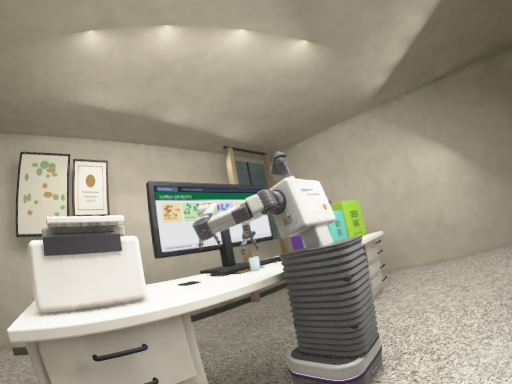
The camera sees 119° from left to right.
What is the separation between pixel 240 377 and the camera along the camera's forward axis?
4.531 ft

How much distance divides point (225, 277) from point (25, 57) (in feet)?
8.344

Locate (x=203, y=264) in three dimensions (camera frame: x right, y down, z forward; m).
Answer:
(-0.825, 1.139, 3.702)

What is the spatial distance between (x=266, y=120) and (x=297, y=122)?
575 millimetres

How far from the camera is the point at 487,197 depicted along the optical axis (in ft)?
7.777

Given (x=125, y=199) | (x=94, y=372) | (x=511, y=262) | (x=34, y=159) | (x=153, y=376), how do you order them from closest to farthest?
(x=94, y=372)
(x=153, y=376)
(x=511, y=262)
(x=34, y=159)
(x=125, y=199)

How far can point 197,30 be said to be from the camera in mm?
1735

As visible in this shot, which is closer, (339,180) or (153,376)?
(153,376)

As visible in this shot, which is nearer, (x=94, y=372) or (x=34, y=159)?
(x=94, y=372)

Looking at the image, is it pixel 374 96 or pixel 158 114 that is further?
pixel 374 96

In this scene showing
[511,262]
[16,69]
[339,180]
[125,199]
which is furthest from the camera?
[339,180]

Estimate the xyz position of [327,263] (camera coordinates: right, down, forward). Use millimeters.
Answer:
(336, 336, 1094)

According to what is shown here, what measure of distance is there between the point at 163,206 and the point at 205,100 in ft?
5.076

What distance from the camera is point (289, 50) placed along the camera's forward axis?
7.197ft

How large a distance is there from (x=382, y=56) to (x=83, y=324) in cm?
343.1

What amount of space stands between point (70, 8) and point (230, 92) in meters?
1.996

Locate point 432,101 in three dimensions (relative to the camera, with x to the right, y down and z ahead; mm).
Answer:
(2708, -1388, 2930)

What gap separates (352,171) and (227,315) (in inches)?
119.30

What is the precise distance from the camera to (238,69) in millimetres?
2374

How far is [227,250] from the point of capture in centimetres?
214.2

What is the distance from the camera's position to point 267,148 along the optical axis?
4796 millimetres

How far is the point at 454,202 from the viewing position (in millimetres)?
2749

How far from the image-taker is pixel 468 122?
2542 mm
